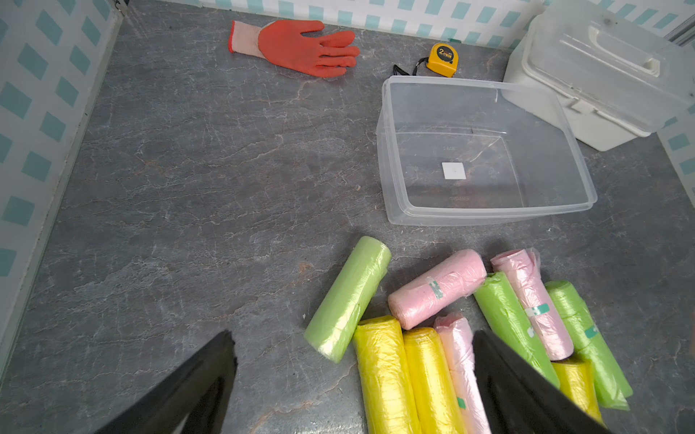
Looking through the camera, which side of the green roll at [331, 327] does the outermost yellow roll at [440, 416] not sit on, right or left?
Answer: left
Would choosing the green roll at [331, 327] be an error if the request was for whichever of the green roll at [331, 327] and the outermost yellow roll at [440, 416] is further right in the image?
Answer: yes
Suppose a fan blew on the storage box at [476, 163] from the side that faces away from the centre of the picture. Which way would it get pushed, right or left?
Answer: left
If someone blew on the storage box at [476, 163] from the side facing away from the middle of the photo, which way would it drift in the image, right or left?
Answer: left
